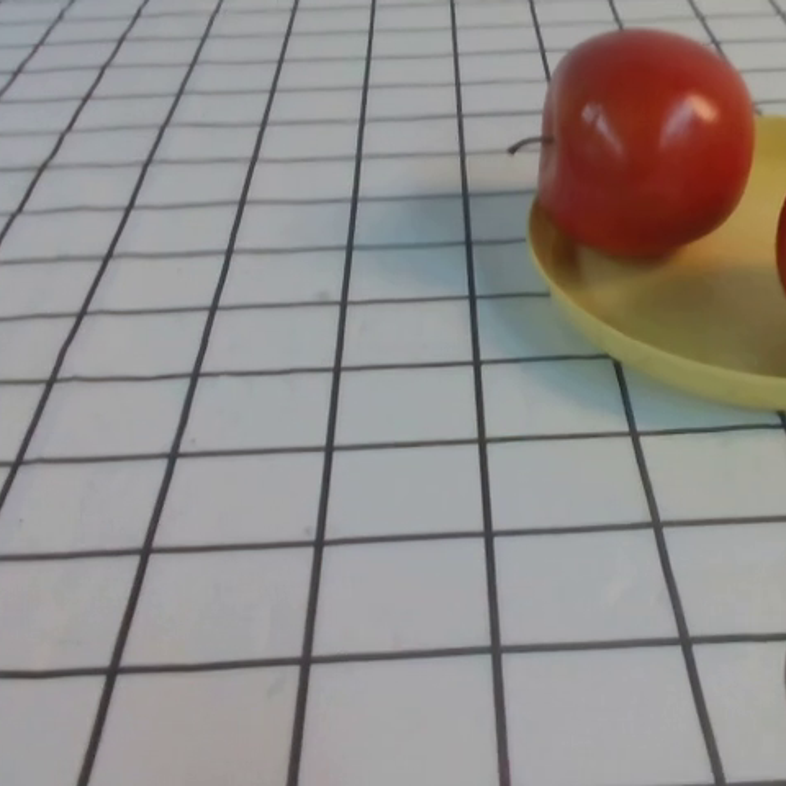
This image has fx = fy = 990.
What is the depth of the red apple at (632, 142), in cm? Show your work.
Real size ≈ 7.3 cm
Edge pixels: (542, 136), (752, 150)
Apparent size = sqrt((752 - 542)^2 + (150 - 136)^2) = 210 px
Depth = focal length * real size / apparent size = 990 * 7.3 / 210 = 34.4 cm
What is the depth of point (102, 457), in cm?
31.0
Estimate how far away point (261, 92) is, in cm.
51.7
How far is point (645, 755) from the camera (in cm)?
23.1
